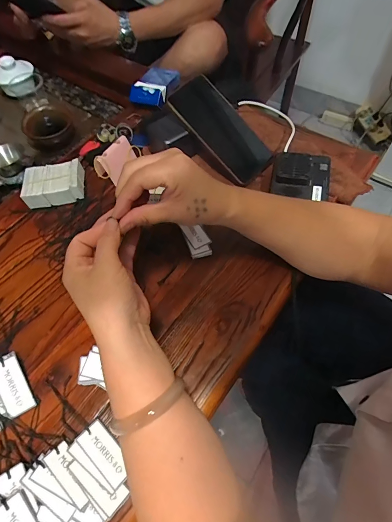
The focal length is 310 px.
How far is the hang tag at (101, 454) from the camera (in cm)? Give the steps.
Endpoints: (85, 430), (125, 480)
True span ≈ 5.9 cm
Apparent span = √((125 - 85)² + (480 - 430)²) = 64 px
Depth = focal length · true span / apparent span = 310 · 5.9 / 64 = 28.6 cm
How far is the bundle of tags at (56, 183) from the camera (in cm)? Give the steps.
Endpoints: (20, 192), (84, 180)
True span ≈ 9.5 cm
Apparent span = √((84 - 20)² + (192 - 180)²) = 65 px
Depth = focal length · true span / apparent span = 310 · 9.5 / 65 = 45.3 cm
